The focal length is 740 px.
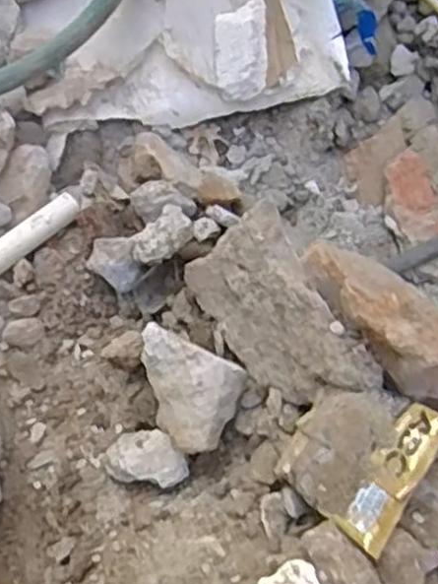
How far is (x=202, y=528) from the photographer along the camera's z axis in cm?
49.6

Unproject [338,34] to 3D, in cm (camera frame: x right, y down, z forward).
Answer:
(9.8, -21.0, 59.2)

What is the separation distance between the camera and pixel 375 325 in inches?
17.63

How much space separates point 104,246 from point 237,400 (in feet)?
0.503

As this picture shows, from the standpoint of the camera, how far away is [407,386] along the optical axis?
0.462 m

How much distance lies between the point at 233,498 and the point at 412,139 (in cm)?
33.2

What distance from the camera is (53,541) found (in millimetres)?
525

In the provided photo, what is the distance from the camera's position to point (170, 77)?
0.619m

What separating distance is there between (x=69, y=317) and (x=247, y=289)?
0.151m

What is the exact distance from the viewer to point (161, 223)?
0.564 metres

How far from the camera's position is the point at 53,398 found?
0.565 m

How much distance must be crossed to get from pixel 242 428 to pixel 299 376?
6.3 centimetres

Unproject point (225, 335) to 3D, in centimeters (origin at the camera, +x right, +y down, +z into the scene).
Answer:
(0.6, 3.1, 55.3)

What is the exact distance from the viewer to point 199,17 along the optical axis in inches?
23.42

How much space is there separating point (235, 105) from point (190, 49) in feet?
0.192

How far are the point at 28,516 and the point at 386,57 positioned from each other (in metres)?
0.472

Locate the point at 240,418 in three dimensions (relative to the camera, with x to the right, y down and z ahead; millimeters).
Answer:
(16, 89, 538)

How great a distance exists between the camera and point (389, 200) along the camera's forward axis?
0.604 meters
